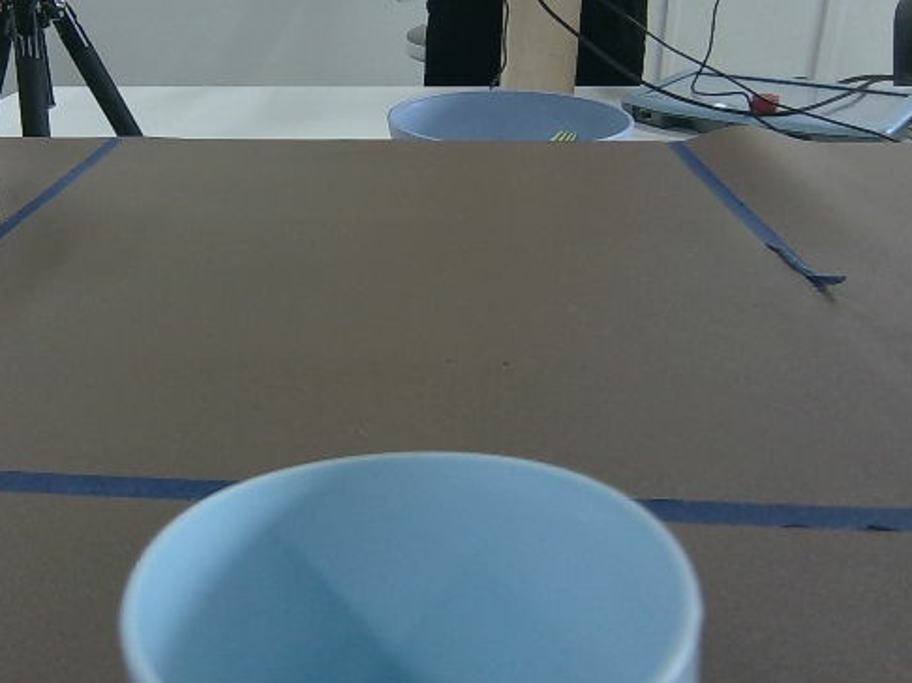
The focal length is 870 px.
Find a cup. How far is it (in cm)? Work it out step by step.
Location: (436, 571)
Opposite edges: (134, 570), (691, 570)
Size in the image = 691 - 134 = 557 px
Physical size ≈ 11.3 cm
Distance from the camera = focal length × physical size / size in the image = 870 × 11.3 / 557 = 17.6 cm
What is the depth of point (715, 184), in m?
0.522
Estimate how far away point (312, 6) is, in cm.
240.1
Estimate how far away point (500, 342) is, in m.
0.347
